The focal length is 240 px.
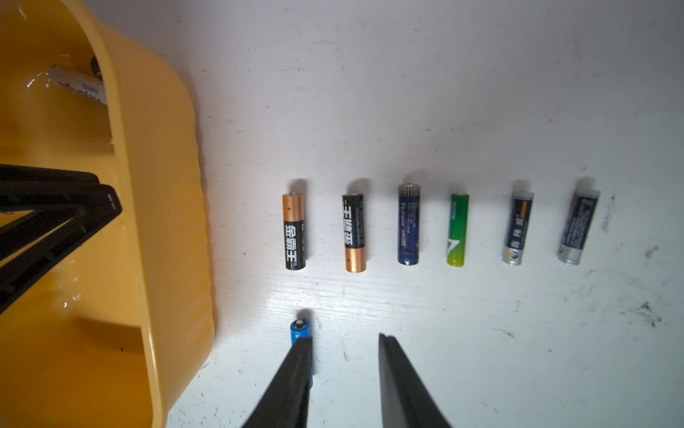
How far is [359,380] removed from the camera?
0.599 ft

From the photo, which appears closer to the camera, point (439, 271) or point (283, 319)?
point (439, 271)

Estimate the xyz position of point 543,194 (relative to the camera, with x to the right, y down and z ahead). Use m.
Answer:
(0.122, -0.010, 0.145)

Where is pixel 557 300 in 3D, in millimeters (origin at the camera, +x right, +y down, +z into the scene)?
(140, 53, 155)

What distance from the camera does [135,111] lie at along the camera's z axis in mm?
106

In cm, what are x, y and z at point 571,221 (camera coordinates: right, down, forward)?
(13.5, 0.5, 14.0)

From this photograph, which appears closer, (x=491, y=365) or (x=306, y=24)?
(x=306, y=24)

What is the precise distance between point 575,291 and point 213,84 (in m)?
0.27

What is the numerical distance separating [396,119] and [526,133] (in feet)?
0.25

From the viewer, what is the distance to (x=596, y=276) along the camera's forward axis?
14.9 cm

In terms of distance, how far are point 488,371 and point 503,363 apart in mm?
11

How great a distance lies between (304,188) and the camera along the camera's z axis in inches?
6.39

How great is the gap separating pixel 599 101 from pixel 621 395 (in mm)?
179

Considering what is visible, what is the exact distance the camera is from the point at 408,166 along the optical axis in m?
0.15

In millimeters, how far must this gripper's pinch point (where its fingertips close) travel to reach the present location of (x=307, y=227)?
86

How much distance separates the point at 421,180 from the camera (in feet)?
0.50

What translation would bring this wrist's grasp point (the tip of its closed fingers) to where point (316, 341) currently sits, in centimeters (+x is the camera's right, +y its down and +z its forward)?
(-2.0, 4.0, 8.6)

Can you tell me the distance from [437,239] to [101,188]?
0.593 feet

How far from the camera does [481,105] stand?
14.1 cm

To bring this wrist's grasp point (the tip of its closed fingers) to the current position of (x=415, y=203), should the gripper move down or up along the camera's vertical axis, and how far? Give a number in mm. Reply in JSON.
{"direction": "up", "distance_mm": 56}

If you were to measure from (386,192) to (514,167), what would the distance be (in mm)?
77

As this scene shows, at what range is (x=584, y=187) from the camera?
0.464 ft

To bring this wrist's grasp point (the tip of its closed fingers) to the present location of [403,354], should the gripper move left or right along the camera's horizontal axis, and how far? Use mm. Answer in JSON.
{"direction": "right", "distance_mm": 20}

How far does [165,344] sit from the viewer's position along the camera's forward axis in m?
0.12
